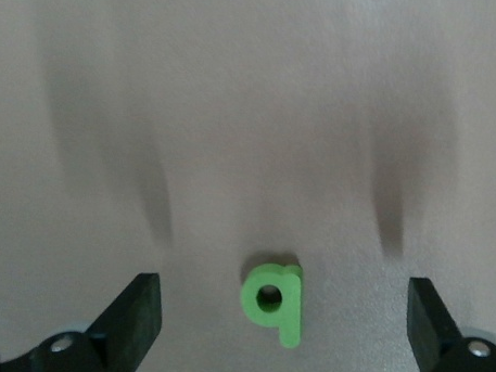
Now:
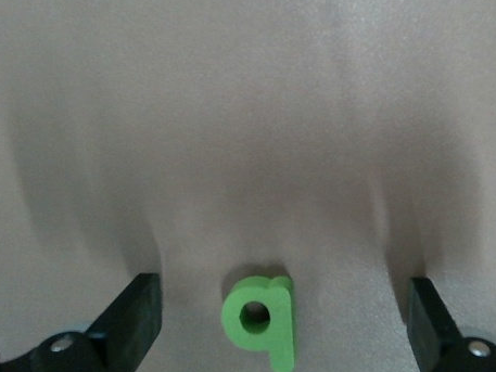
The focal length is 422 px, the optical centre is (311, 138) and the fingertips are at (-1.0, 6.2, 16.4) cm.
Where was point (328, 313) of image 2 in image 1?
[330, 298]
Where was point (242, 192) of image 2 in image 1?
[257, 184]
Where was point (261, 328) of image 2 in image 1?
[273, 307]
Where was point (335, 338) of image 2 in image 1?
[335, 320]
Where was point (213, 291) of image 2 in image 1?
[233, 273]
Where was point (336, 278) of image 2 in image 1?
[340, 269]
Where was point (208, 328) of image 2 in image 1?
[228, 304]
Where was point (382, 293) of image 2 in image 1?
[378, 284]
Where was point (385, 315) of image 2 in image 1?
[379, 303]
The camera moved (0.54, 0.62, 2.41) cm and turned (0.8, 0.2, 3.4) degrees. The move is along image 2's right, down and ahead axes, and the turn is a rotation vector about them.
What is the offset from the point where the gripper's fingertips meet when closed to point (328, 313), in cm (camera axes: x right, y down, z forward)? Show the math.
In image 1: (330, 298)
Lens distortion: small, but there's too little parallax to triangulate reliably
Depth ≈ 14.9 cm
Right of the camera = (x − centre x) × depth ÷ focal length = (328 − 311) × 14.9 ÷ 422 = 0.6 cm
Down from the camera = (y − centre y) × depth ÷ focal length = (313 − 138) × 14.9 ÷ 422 = 6.2 cm
Offset = (right, down, depth) − fingertips = (0.6, 6.2, 14.9) − (-1.0, 6.2, 16.4) = (1.6, 0.0, -1.5) cm
Between the fingers? yes
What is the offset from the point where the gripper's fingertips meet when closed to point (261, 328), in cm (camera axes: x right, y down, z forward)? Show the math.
In image 1: (273, 307)
Lens distortion: small
Without the rotation = (273, 307) rotated by (-0.8, -0.2, -3.4) degrees = (282, 316)
Disparity in x = 282 − 261 = 21 px
Pixels from centre = 282 − 311 = -29 px
Depth = (focal length × move right − pixels from centre × move ahead) ÷ disparity = (422 × 0.54 − (-29) × 2.41) ÷ 21 = (227.88 − (-69.89)) ÷ 21 = 297.77 ÷ 21 = 14.2 cm
Right of the camera = (x − centre x) × depth ÷ focal length = (261 − 311) × 14.2 ÷ 422 = -1.7 cm
Down from the camera = (y − centre y) × depth ÷ focal length = (328 − 138) × 14.2 ÷ 422 = 6.4 cm
Offset = (right, down, depth) − fingertips = (-1.7, 6.4, 14.2) − (-1.0, 6.2, 16.4) = (-0.7, 0.2, -2.2) cm
Between the fingers? yes
